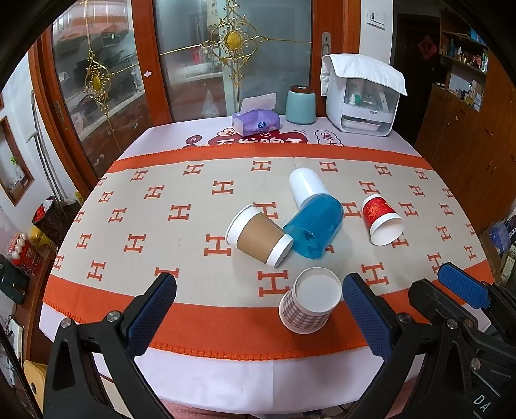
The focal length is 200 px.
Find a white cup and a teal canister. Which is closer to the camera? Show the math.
White cup: at (304, 185), depth ~ 35.3 cm
Teal canister: at (301, 105), depth ~ 60.3 cm
Depths: 35.3 < 60.3
Answer: white cup
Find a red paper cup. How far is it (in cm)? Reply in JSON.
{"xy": [382, 219], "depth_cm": 28.4}
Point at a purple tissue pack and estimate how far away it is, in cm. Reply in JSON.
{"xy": [256, 121], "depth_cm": 57.6}
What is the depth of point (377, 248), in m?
0.317
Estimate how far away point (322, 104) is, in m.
0.689
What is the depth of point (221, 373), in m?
0.200
